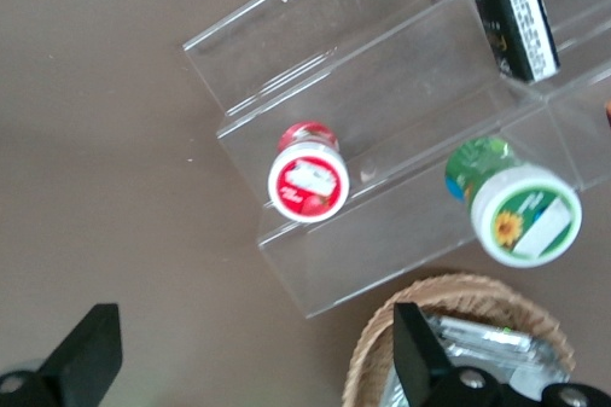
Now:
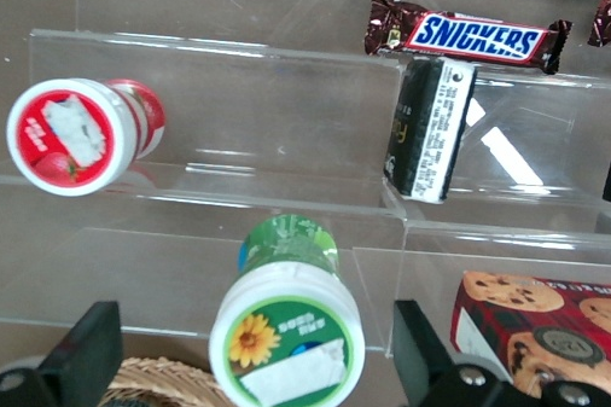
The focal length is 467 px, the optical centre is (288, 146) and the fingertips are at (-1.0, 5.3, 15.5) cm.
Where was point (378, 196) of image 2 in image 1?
[508, 91]
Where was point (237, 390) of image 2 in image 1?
[513, 258]
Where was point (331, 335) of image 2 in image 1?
[550, 198]
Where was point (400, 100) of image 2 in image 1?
[483, 19]
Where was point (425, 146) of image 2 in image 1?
[525, 42]
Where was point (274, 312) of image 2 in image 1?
[510, 206]
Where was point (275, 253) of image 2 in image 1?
[482, 173]
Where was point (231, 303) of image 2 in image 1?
[482, 216]
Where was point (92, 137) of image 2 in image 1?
[323, 176]
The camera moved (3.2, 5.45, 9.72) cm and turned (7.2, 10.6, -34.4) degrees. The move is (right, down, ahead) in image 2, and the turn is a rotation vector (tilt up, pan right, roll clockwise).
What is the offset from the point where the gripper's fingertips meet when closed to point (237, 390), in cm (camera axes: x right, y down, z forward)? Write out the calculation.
Match in image 1: (513, 258)
Lens distortion: small
Corrected for the turn = (513, 258) rotated by (-7.2, -10.6, 34.4) degrees = (311, 396)
Disparity in x = 311 - 237 = 74 px
Pixels from centre = 311 - 288 = 23 px
Depth = (focal length * move right - pixels from centre * move ahead) / disparity = (467 * 3.2 - 23 * 9.72) / 74 = (1494.4 - 223.56) / 74 = 1270.84 / 74 = 17.2 cm
Right of the camera = (x - centre x) * depth / focal length = (237 - 288) * 17.2 / 467 = -1.9 cm
Down from the camera = (y - centre y) * depth / focal length = (390 - 146) * 17.2 / 467 = 9.0 cm
From the fingertips = (right, down, depth) - fingertips = (-1.9, 9.0, 17.2) - (-1.0, 5.3, 15.5) = (-0.9, 3.7, 1.7) cm
Would the fingertips close on that exact spot? no
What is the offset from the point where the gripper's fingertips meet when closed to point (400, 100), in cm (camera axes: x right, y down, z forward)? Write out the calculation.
Match in image 1: (483, 19)
Lens distortion: small
Corrected for the turn = (483, 19) rotated by (-7.2, -10.6, 34.4) degrees = (408, 180)
Disparity in y = 180 - 100 = 80 px
Pixels from centre = 180 - 146 = 34 px
Depth = (focal length * move down - pixels from centre * move ahead) / disparity = (467 * 5.45 - 34 * 9.72) / 80 = (2545.15 - 330.48) / 80 = 2214.67 / 80 = 27.7 cm
Right of the camera = (x - centre x) * depth / focal length = (400 - 288) * 27.7 / 467 = 6.6 cm
Down from the camera = (y - centre y) * depth / focal length = (100 - 146) * 27.7 / 467 = -2.7 cm
From the fingertips = (right, down, depth) - fingertips = (6.6, -2.7, 27.7) - (-1.0, 5.3, 15.5) = (7.6, -8.0, 12.2) cm
Would the fingertips close on that exact spot? no
